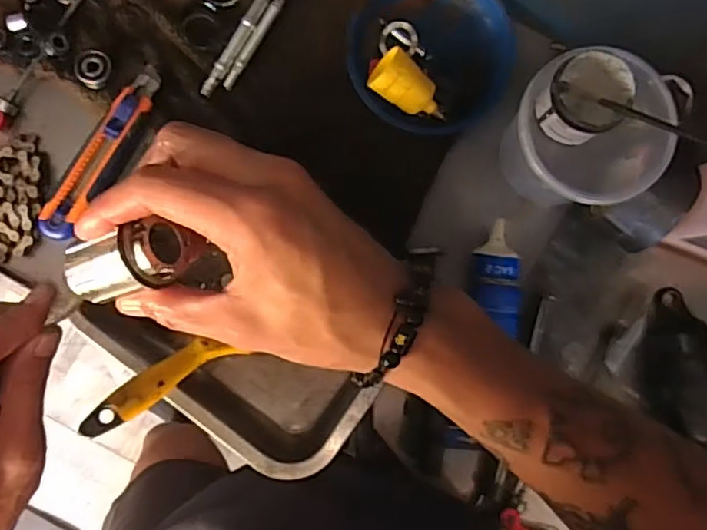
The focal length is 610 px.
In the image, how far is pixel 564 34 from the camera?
51.1cm

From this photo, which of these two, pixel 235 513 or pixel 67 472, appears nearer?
pixel 235 513

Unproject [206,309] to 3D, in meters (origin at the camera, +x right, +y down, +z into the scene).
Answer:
(-0.064, 0.019, 0.261)

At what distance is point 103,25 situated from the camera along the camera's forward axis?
0.523 meters

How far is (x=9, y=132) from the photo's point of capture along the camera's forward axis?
517 mm

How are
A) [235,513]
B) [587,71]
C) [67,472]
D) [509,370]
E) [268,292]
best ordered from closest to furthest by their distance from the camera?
[268,292] < [509,370] < [587,71] < [235,513] < [67,472]

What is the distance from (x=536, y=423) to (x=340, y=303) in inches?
4.15

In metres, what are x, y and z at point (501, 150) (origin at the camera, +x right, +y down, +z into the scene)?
(0.134, -0.104, 0.551)

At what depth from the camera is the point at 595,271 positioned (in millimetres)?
547

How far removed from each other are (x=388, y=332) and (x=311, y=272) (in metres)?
0.043

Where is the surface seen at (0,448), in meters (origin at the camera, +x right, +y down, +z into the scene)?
(-0.180, 0.094, 0.307)

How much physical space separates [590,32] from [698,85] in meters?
0.093

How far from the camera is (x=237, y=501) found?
51.8 centimetres

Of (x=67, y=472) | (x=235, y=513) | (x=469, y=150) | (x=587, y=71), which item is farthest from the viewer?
(x=67, y=472)

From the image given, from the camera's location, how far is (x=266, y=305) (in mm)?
249

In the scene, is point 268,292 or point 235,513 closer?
point 268,292

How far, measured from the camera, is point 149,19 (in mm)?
527

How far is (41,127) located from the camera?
0.523 m

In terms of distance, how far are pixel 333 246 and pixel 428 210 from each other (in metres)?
0.305

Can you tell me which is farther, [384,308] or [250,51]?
[250,51]

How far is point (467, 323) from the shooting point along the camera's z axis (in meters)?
0.276

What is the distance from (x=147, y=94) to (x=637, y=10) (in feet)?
1.300

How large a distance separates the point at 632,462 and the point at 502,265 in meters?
0.252
